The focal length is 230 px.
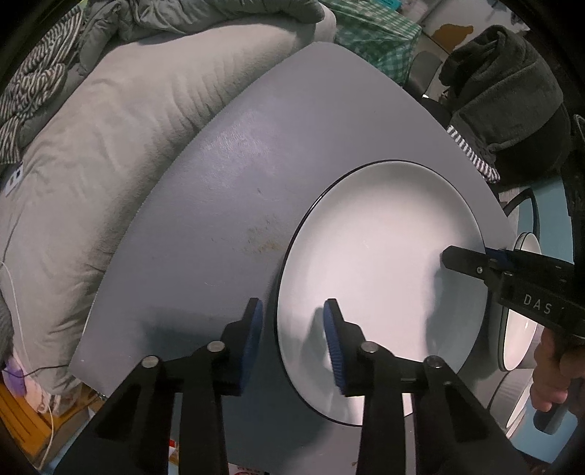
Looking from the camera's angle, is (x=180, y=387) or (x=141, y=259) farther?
(x=141, y=259)

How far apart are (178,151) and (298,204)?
427 millimetres

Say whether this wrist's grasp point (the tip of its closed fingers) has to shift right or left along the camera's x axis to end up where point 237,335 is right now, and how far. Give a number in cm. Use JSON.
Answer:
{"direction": "left", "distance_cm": 2.2}

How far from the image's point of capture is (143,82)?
0.336 metres

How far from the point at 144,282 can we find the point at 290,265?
0.300ft

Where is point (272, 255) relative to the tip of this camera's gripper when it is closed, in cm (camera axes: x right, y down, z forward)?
(-1.1, -2.9, 0.3)

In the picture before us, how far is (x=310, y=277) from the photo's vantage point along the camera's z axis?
0.122m

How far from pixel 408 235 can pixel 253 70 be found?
57.9cm

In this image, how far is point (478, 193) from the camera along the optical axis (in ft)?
0.587

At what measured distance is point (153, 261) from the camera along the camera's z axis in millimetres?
118

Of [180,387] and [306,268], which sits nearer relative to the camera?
[180,387]

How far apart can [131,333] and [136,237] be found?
0.209 ft

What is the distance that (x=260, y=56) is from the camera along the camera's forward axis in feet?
1.423

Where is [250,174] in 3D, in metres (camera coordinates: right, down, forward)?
(-0.026, -0.044, 0.133)

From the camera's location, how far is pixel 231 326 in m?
0.090

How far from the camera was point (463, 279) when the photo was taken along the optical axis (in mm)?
141

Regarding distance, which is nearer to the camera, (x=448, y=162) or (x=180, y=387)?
(x=180, y=387)

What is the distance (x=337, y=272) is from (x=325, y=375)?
64mm

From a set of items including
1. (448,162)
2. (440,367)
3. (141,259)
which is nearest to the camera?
(440,367)

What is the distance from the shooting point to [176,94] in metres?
0.362

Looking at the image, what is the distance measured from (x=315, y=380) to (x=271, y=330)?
0.041 meters

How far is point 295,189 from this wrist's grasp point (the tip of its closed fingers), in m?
0.071

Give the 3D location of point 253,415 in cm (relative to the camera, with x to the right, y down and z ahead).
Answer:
(-2.7, 12.1, 12.5)

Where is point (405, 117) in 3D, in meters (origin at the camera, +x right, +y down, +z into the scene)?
(0.104, -0.118, 0.162)

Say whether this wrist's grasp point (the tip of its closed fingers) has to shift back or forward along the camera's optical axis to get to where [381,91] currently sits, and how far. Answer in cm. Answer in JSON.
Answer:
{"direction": "forward", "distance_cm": 2.9}

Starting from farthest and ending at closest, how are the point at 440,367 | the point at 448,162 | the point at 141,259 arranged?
1. the point at 448,162
2. the point at 141,259
3. the point at 440,367

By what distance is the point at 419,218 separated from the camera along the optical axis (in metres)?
0.142
